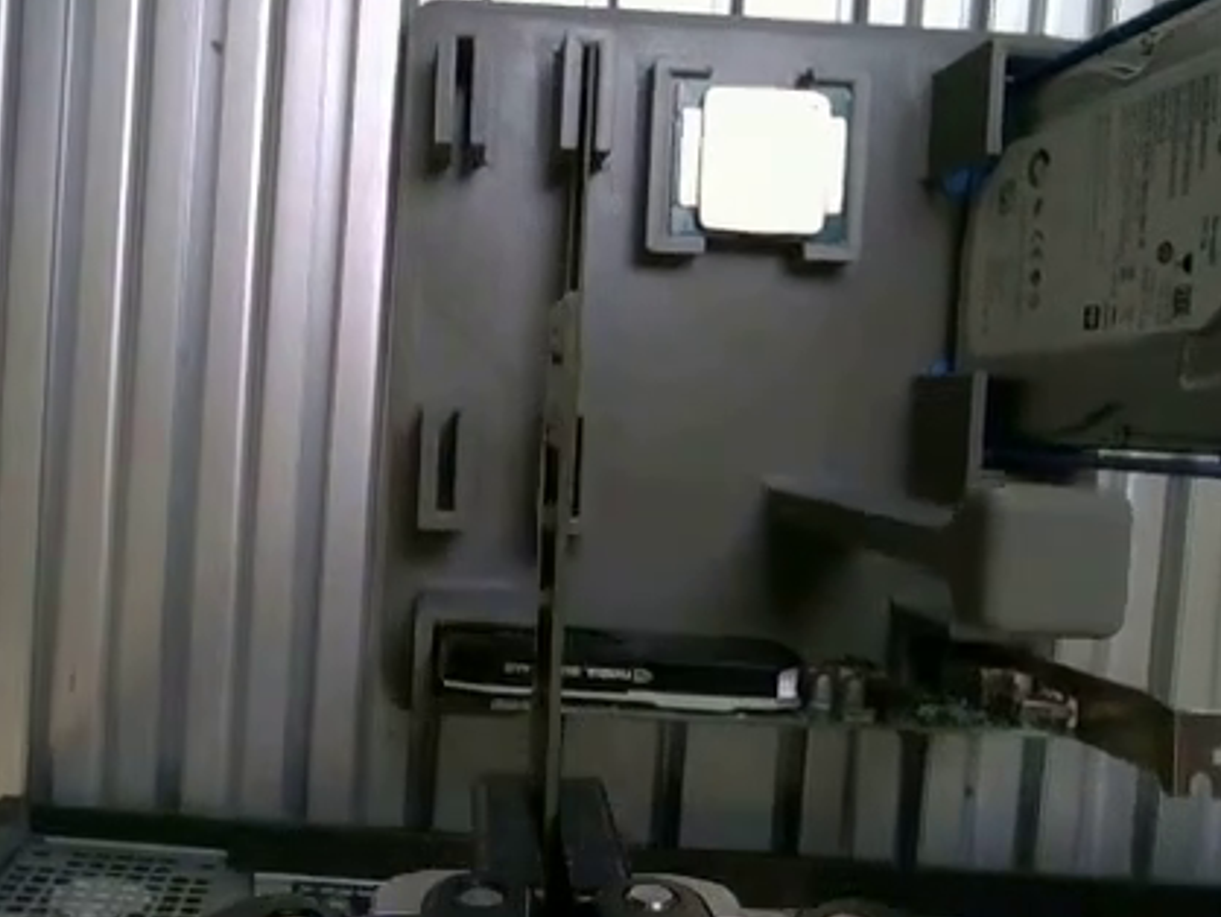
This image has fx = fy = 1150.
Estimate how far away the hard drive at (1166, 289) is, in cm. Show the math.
Actual span ≈ 10.1 cm
Opposite edges: (1164, 451), (1171, 10)
Span in the image = √((1171 − 1164)² + (451 − 10)²) = 441 px
Depth = focal length × actual span / span in the image = 1150 × 10.1 / 441 = 26.3 cm
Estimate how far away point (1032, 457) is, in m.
0.312
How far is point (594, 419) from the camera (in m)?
0.353
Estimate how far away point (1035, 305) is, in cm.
30.9
